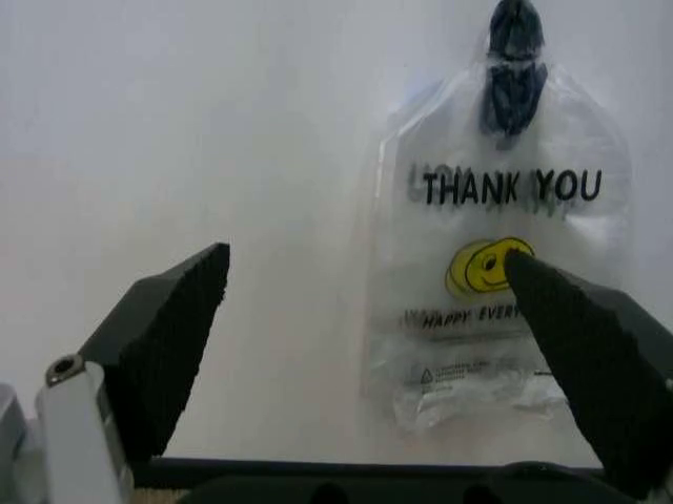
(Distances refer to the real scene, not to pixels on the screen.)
The direct distance between point (x=117, y=96) and point (x=228, y=194) works out to 16.7 cm.
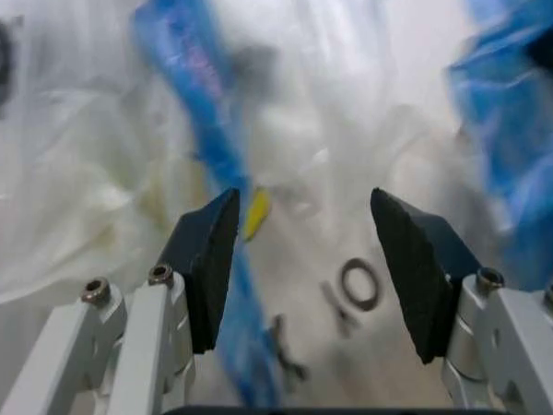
The direct distance between point (x=41, y=52) and point (x=120, y=80) works out to 4.2 cm.
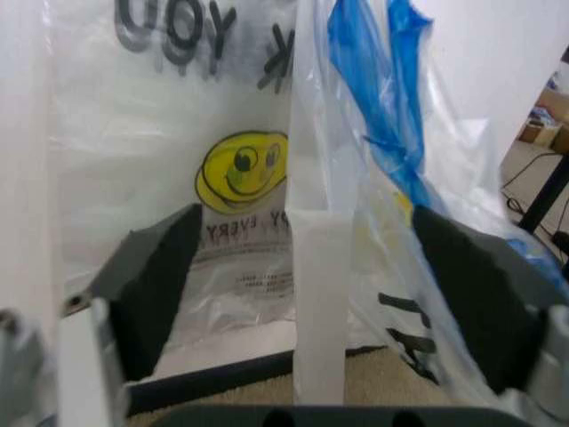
The direct distance between point (x=459, y=20) and point (x=497, y=382) works out to 38.8 cm.
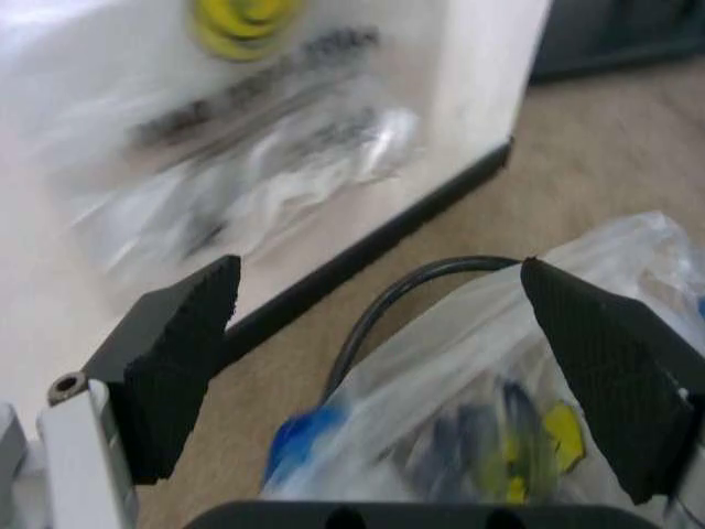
The direct distance between point (x=261, y=421) and point (x=166, y=44) works out to 34.8 cm.
